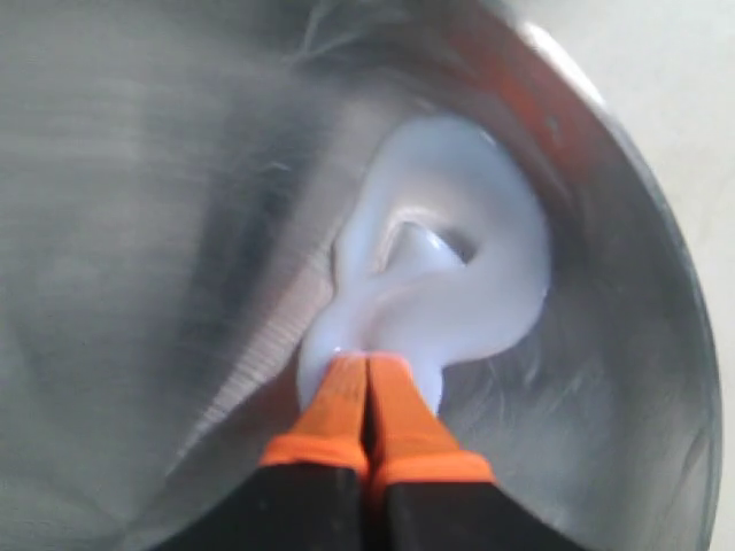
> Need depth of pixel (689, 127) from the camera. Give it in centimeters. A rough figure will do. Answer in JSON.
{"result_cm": 13}
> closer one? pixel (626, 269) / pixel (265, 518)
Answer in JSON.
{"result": "pixel (265, 518)"}
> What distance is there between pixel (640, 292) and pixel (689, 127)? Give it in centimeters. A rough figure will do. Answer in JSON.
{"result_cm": 4}
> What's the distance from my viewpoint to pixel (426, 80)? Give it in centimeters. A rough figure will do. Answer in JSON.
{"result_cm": 11}
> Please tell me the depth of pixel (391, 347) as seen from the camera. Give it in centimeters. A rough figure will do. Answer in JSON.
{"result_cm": 12}
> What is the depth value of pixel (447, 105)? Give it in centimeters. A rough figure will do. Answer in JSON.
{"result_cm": 11}
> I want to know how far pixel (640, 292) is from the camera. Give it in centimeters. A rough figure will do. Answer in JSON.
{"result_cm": 13}
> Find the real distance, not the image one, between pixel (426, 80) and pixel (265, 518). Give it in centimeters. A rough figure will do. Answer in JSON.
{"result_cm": 8}
